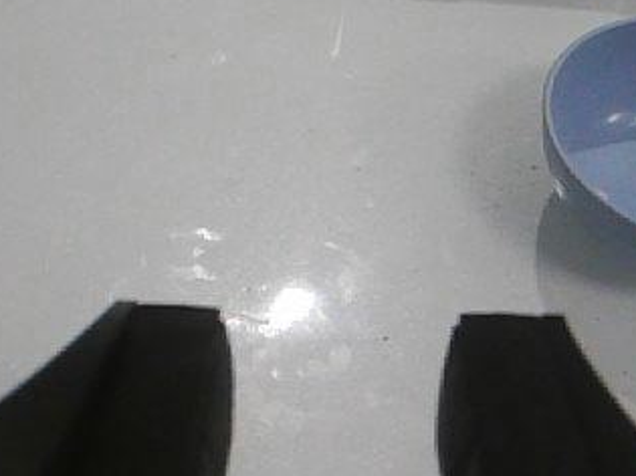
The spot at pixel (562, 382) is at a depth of 10 cm.
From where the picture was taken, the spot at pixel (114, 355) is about 10 cm away.
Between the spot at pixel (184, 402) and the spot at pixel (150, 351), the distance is 1 cm.
